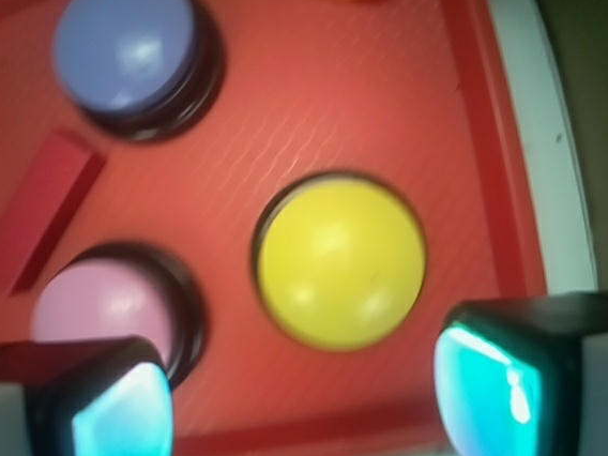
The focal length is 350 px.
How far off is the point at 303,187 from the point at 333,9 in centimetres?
10.6

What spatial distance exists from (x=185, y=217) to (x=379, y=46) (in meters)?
0.139

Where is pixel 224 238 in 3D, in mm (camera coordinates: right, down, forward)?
(-42, 5, 187)

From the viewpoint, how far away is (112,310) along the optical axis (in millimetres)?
156

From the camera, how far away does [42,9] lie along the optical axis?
19.4 centimetres

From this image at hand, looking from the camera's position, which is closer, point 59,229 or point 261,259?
point 261,259

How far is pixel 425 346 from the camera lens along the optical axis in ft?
0.604

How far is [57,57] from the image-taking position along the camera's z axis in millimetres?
161

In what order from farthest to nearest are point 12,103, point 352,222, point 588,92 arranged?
point 12,103 → point 588,92 → point 352,222

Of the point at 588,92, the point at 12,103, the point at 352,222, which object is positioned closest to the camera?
the point at 352,222

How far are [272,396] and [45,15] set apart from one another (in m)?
0.259

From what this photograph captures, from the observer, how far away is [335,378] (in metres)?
0.185

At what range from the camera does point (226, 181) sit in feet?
0.616

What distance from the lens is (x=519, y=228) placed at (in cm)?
16.8

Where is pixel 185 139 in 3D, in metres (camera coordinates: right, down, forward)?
(-0.064, -0.048, 0.189)

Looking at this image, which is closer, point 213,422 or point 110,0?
point 110,0

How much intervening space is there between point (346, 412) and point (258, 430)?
1.90 inches

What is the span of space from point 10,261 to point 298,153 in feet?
0.549

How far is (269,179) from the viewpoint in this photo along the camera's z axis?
0.187 m

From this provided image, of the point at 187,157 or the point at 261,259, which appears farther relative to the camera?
the point at 187,157

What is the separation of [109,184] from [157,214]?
0.032 m

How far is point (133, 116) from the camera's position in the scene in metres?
0.166

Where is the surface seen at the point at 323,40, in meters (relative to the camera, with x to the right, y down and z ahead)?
(0.011, -0.101, 0.188)
